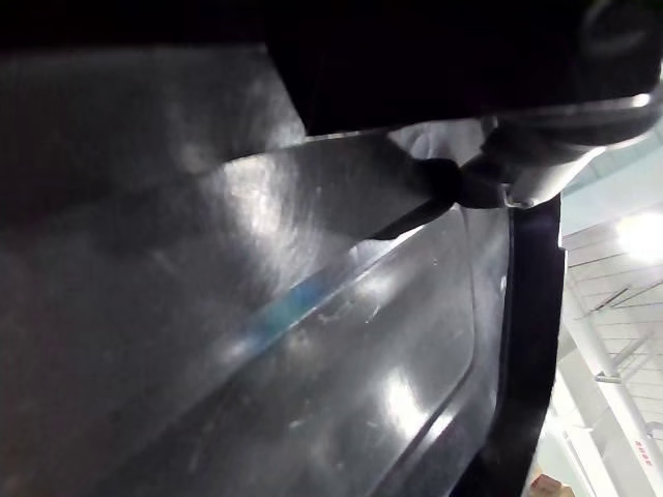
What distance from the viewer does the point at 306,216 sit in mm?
74

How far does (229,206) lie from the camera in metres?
0.063

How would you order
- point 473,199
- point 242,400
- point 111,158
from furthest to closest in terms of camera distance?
point 473,199
point 242,400
point 111,158

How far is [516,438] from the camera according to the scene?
0.173 meters

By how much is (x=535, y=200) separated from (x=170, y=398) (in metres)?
0.096

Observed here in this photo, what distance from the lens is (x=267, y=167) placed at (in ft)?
0.216

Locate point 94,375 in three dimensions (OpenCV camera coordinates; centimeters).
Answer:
(-4.2, 1.9, 5.6)

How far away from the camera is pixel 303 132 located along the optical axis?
0.226ft

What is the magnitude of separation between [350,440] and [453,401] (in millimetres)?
62

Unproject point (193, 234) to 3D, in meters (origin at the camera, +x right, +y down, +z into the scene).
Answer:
(-0.027, -0.006, 0.061)

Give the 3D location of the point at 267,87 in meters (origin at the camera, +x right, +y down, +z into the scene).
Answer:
(-0.014, -0.034, 0.062)

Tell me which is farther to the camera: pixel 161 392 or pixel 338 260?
pixel 338 260

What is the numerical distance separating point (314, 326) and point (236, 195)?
0.132 feet

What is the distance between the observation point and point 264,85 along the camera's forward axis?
62 millimetres

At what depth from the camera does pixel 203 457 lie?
69mm

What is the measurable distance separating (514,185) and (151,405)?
0.310ft

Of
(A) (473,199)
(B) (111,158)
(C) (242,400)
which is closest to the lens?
(B) (111,158)

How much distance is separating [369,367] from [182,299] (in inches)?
2.48

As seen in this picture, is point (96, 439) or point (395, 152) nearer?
point (96, 439)

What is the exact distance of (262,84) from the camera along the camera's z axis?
0.061 metres

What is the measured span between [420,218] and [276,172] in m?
0.055

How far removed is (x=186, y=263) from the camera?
0.205 feet
